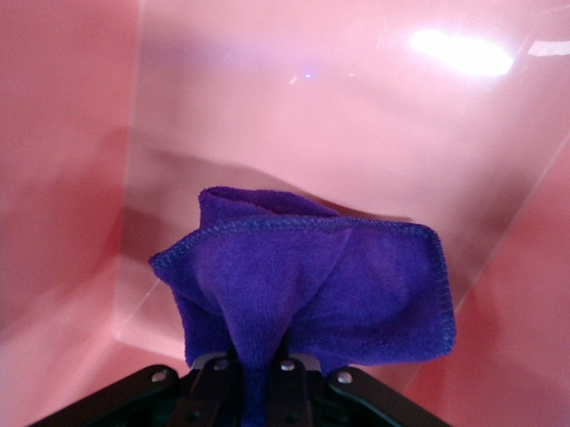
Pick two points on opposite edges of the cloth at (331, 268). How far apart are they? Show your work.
Real size ≈ 12.6 cm
Edges: (183, 326), (431, 230)
Size in pixels = √((431 − 183)² + (326 − 230)²) = 266 px
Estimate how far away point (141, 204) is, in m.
0.202
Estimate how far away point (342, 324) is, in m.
0.149
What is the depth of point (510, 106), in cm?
16.5
